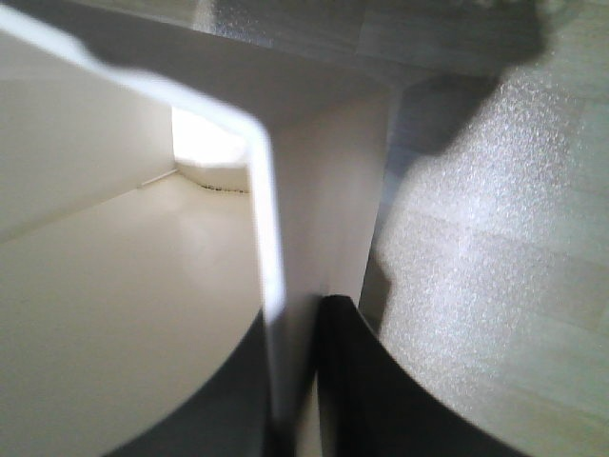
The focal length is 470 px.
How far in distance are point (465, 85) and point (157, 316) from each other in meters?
0.614

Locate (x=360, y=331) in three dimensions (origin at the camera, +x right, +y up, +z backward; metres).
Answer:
(0.011, -0.025, -0.098)

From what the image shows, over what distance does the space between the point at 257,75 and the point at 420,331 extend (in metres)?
0.753

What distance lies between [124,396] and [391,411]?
0.203 meters

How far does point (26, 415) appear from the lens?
8.58 inches

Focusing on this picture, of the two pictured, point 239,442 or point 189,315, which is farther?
point 189,315

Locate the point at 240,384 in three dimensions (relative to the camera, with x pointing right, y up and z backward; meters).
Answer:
(-0.011, -0.029, -0.080)

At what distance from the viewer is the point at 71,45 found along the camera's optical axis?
8.0 cm

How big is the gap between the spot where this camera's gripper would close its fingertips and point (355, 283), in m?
0.122

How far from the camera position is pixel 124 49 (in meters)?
0.091

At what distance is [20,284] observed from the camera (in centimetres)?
32.2

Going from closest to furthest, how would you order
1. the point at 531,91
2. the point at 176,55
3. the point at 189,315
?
the point at 176,55 < the point at 189,315 < the point at 531,91

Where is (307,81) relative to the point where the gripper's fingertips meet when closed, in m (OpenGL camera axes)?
(0.000, 0.065, -0.007)

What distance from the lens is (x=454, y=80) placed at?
0.748 metres

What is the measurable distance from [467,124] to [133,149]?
0.516 metres

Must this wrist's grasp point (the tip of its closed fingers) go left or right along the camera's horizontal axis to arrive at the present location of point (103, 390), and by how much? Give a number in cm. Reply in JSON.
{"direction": "left", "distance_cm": 10.3}

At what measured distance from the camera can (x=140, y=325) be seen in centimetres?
29.9

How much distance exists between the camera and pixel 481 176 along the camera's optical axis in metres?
0.748

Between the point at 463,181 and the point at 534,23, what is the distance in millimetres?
250

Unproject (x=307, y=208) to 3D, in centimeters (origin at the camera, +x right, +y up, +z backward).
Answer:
(0.0, 0.1, -9.7)

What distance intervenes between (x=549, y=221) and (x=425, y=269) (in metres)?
0.198

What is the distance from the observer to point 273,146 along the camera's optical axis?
74 mm

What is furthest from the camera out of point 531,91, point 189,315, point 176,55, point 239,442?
point 531,91

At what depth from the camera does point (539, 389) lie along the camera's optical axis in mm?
744

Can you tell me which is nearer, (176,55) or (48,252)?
(176,55)

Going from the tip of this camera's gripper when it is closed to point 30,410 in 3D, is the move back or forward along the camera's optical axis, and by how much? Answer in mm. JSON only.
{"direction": "forward", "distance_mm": 105}

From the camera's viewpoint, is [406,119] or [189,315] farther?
[406,119]
